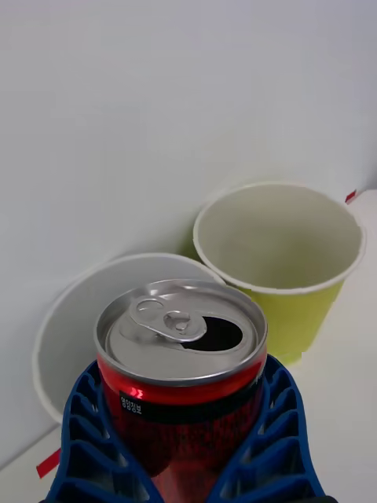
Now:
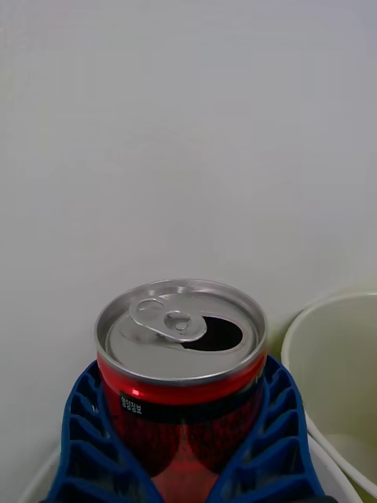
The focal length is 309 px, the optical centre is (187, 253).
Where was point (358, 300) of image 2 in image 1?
[249, 190]
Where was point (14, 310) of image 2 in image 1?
[12, 213]
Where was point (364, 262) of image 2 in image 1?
[250, 162]
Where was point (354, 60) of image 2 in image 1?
[207, 15]
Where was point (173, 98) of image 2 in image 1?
[83, 63]
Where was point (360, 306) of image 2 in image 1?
[252, 193]
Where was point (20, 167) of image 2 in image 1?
out of view
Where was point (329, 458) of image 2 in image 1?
[214, 274]
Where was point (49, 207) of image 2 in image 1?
[19, 146]
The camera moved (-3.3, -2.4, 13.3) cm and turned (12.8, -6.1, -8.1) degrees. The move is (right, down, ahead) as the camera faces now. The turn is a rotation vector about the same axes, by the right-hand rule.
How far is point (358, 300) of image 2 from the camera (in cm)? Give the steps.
Match in image 1: (249, 190)
Lens distortion: small
Without the rotation = (249, 190) rotated by (-12.8, 6.1, 8.1) degrees = (286, 271)
Parallax in x = 286 - 358 = -72 px
Pixels from centre = 286 - 187 = 99 px
Depth = (focal length * move right - pixels from centre * move ahead) / parallax = (309 * (-3.3) - 99 * 13.3) / (-72) = (-1019.7 - 1316.7) / (-72) = -2336.4 / (-72) = 32.5 cm
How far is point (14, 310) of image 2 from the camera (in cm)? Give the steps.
Match in image 1: (12, 213)
Lens distortion: small
Without the rotation = (12, 213) rotated by (-12.8, 6.1, 8.1) degrees = (57, 262)
Parallax in y = 262 - 310 = -48 px
Pixels from centre = 262 - 253 = 9 px
Depth = (focal length * move down - pixels from centre * move ahead) / parallax = (309 * (-2.4) - 9 * 13.3) / (-48) = (-741.6 - 119.7) / (-48) = -861.3 / (-48) = 17.9 cm
